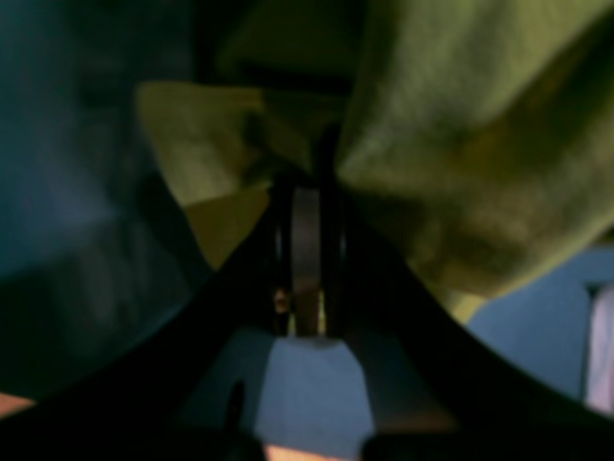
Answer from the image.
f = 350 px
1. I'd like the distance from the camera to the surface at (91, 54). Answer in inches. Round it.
5 inches
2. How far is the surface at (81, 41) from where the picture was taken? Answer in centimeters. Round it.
13 centimeters
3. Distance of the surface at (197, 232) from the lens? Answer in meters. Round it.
0.13 meters
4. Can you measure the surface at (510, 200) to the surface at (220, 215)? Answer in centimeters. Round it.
10 centimeters
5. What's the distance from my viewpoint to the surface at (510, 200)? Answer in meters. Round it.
0.12 meters
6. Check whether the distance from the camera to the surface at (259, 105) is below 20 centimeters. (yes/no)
Yes
